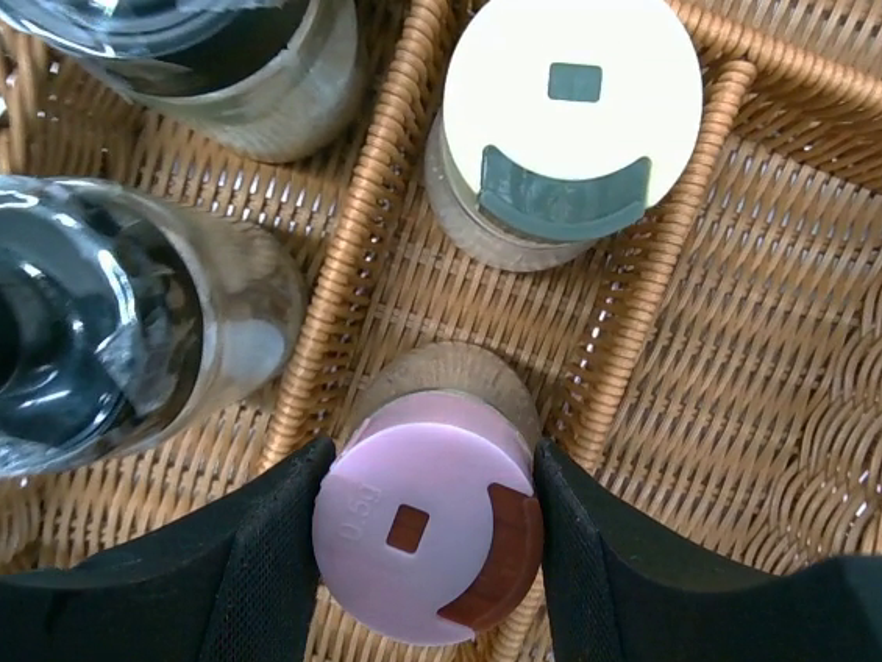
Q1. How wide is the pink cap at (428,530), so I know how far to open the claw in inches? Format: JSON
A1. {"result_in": 1.6}

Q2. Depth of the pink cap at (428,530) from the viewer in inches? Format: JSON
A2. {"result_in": 4.4}

